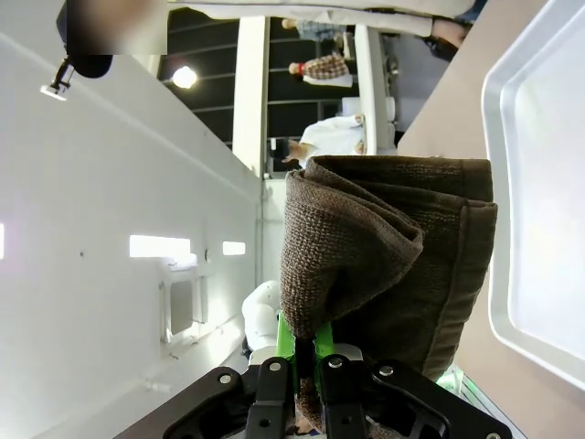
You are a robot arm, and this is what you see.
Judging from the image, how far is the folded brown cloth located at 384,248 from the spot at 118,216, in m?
Approximately 2.552 meters.
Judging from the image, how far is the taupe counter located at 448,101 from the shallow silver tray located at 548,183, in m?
Approximately 0.382 meters.
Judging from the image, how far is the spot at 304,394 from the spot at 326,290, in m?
Approximately 0.041 meters.
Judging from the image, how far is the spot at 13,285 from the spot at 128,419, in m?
Approximately 1.397 meters.
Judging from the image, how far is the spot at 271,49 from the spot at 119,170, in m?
Approximately 4.792 meters.
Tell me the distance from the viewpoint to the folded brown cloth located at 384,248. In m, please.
About 0.112 meters from the camera.
